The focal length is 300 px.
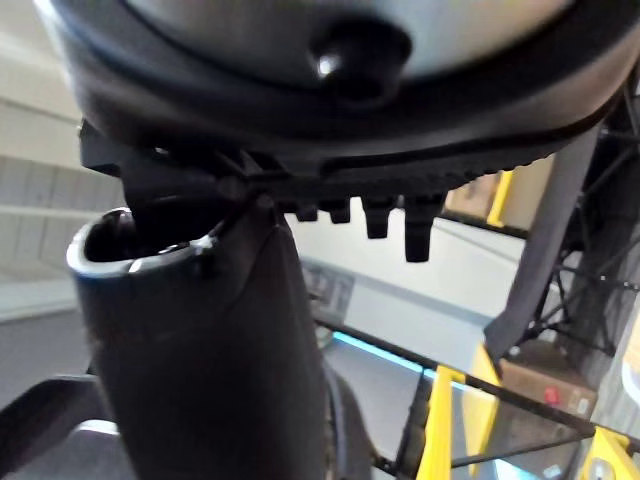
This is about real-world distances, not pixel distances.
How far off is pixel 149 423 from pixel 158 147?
57mm

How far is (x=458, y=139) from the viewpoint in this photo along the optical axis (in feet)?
0.194

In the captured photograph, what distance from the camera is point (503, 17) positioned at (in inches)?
1.71

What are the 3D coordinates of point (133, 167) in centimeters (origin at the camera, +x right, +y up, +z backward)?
(-3.8, 1.5, -6.0)

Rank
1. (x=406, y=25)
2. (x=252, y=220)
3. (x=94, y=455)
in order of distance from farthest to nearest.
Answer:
(x=94, y=455) → (x=252, y=220) → (x=406, y=25)

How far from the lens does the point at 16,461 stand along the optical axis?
13.1cm

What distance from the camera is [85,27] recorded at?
1.69 inches

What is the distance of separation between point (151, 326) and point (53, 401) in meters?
0.169

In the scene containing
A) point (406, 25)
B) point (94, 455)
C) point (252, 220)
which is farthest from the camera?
point (94, 455)

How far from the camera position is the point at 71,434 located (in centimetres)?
12.6

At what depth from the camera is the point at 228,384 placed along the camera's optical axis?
2.44 inches

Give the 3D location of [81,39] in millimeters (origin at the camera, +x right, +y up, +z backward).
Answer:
(-36, 30, -43)

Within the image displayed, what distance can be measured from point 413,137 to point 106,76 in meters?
0.052

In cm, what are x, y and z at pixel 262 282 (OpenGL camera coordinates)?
(-1.4, -0.8, -6.5)

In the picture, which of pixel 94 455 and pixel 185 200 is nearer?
pixel 185 200

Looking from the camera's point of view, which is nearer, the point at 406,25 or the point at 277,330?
the point at 406,25

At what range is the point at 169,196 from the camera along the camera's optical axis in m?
0.061

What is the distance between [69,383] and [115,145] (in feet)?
0.585

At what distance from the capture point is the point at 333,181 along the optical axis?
0.228 feet

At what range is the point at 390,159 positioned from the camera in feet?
0.206

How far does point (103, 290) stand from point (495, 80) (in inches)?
3.05

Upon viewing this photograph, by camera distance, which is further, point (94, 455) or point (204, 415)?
point (94, 455)
